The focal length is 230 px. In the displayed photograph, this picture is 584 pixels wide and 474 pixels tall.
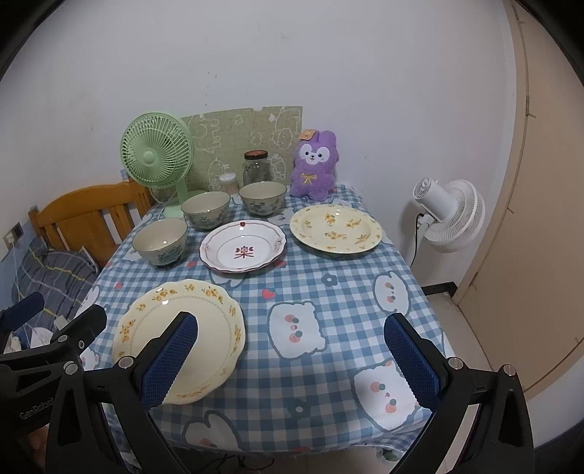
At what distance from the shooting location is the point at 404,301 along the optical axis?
35.0 centimetres

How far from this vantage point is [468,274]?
1055mm

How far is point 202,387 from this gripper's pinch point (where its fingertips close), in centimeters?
19.1

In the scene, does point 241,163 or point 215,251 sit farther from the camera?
point 241,163

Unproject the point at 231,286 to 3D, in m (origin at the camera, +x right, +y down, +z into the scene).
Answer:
(-0.105, 0.065, 0.390)

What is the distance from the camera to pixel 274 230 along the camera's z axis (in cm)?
48.5

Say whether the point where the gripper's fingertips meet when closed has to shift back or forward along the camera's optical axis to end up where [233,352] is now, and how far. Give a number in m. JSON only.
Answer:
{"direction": "forward", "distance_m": 0.130}

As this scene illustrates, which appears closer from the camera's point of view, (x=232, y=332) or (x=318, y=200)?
(x=232, y=332)

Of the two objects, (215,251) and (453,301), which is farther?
(453,301)

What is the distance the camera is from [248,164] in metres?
0.625

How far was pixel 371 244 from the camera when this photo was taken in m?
0.433

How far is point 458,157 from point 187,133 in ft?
3.324

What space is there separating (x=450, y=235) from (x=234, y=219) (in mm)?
684

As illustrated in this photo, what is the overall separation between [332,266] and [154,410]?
394 mm

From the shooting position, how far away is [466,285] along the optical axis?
3.509ft

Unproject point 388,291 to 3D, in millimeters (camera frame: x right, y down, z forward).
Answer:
(176, 73, 372)

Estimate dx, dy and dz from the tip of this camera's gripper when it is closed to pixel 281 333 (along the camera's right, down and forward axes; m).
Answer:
(-0.015, 0.086, 0.186)

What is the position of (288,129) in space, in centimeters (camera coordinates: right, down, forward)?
(-0.6, -38.6, 64.8)

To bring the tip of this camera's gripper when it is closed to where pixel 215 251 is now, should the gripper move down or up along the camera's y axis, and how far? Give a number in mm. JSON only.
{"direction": "up", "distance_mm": 34}

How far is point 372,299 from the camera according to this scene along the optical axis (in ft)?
1.185

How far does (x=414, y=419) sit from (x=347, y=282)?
26.2 centimetres

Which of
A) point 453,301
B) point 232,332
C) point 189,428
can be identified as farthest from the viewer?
point 453,301

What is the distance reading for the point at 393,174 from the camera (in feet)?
2.482

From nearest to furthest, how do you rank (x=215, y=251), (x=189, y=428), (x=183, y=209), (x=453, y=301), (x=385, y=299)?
(x=189, y=428), (x=385, y=299), (x=215, y=251), (x=183, y=209), (x=453, y=301)

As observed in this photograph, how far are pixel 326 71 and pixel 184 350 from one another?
2.504 ft

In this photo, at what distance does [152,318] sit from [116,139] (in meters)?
0.707

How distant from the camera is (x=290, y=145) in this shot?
0.680 meters
